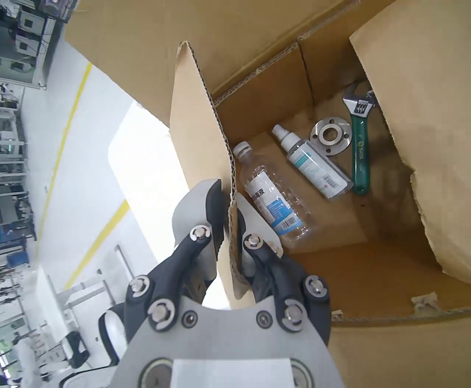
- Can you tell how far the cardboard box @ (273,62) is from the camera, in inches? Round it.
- 6 in.
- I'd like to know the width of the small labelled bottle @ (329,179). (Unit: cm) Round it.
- 3 cm.
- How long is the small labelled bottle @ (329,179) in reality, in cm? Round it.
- 13 cm.
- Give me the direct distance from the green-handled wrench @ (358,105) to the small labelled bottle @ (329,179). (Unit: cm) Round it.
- 10 cm.
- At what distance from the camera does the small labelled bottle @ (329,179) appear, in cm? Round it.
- 23 cm.
